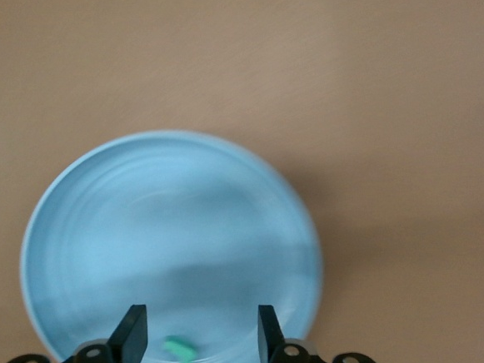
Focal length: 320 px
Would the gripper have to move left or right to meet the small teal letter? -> left
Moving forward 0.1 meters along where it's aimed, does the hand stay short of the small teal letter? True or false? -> False.
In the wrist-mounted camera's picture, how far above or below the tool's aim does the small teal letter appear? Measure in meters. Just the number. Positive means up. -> -0.058
